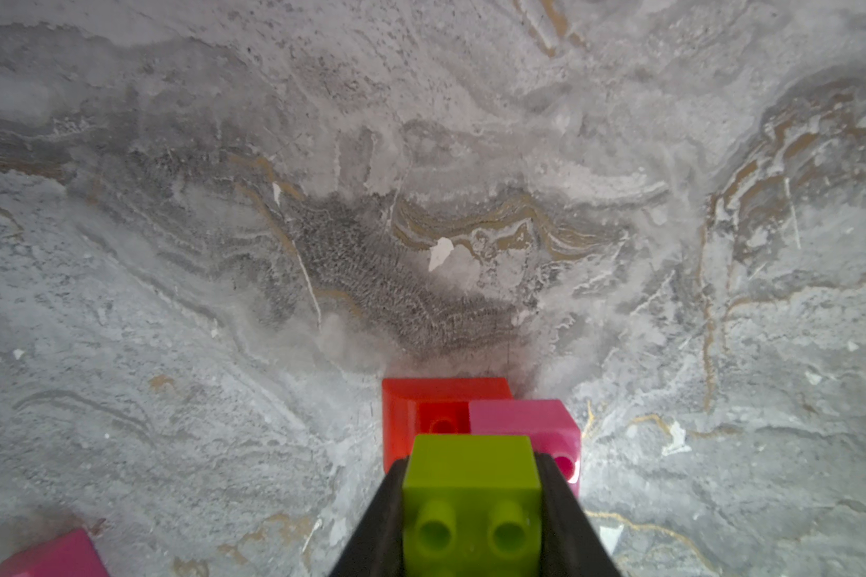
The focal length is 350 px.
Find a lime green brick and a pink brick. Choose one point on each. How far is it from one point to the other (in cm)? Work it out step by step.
Lime green brick: pixel (471, 483), depth ~ 7.3 cm
Pink brick: pixel (562, 442), depth ~ 10.0 cm
Difference in the image plane ~ 2.6 cm
Depth difference = 10.0 - 7.3 = 2.7 cm
Straight-line distance = sqrt(difference in the image plane**2 + depth difference**2) = sqrt(2.6**2 + 2.7**2) = 3.7 cm
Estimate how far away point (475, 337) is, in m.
0.13
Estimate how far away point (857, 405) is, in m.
0.14
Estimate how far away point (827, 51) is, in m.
0.13
